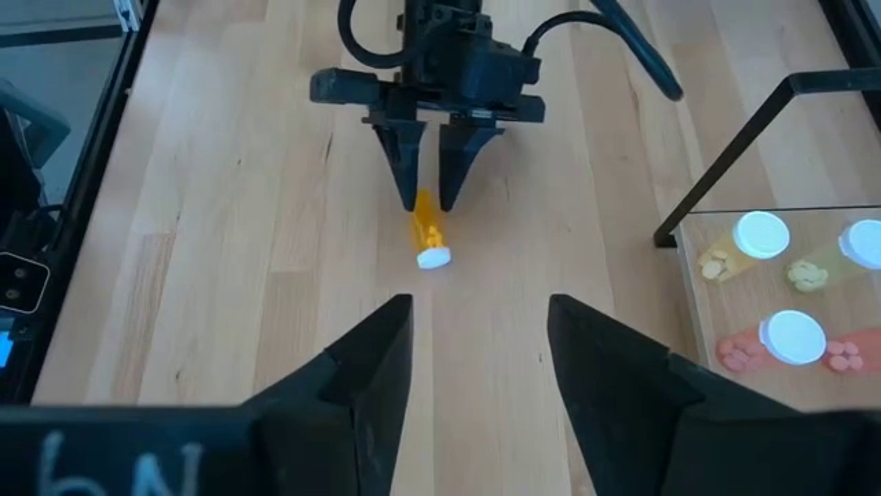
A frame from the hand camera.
Looking at the image, how far left or right of the fingertips is the white cap @ 790,331?
Options: 16.9 cm to the right | 16.9 cm to the left
Answer: 16.9 cm to the right
I'd like to know the vertical offset, gripper frame, from my fingers' line to the white cap @ 790,331.
Options: 6.3 cm down | 6.3 cm up
Answer: 6.3 cm down
Which way should the end effector shift to line up with the bottle @ 753,241, left or right?
Options: left | right
Answer: right
